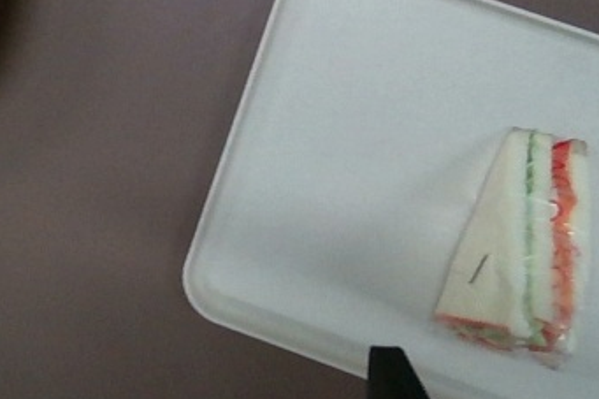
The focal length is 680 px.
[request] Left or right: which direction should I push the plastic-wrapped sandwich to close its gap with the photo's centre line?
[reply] left
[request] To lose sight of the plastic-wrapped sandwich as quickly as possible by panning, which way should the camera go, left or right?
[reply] left
